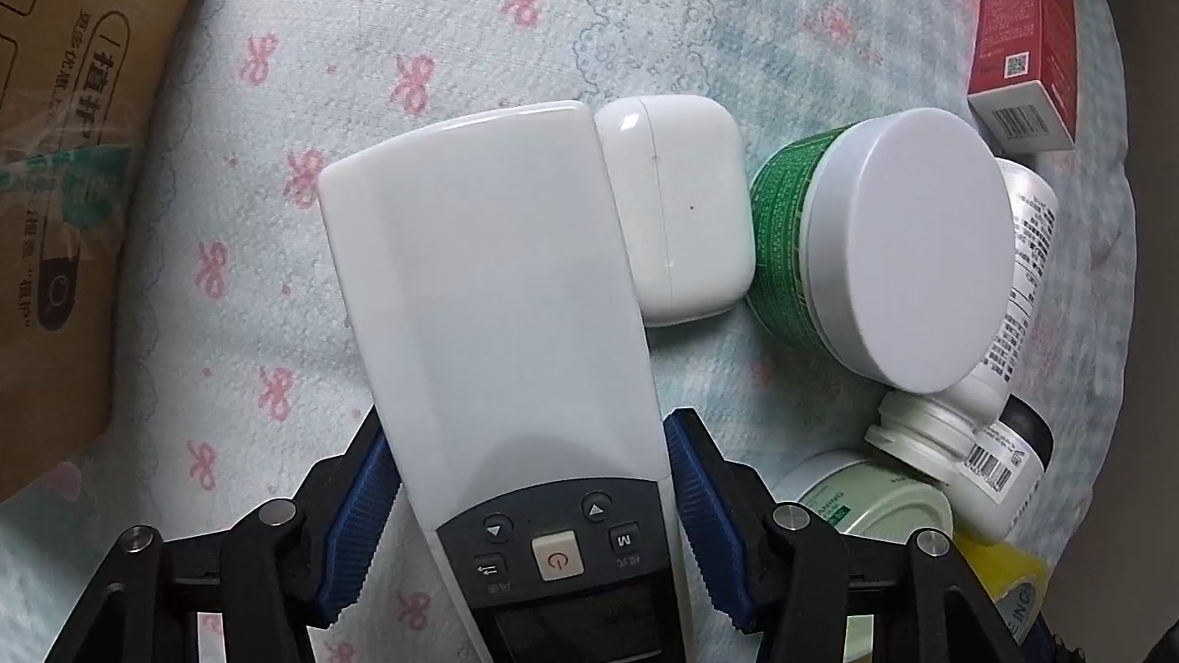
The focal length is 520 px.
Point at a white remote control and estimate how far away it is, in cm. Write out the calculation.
Location: (474, 235)
Edge pixels: (389, 443), (652, 379)
Size in the image = sqrt((652 - 389)^2 + (443 - 379)^2) = 271 px
Physical size ≈ 5.6 cm
Distance = focal length * physical size / size in the image = 520 * 5.6 / 271 = 10.7 cm
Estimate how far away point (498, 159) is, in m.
0.097
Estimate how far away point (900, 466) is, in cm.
13.1
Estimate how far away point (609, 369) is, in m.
0.101
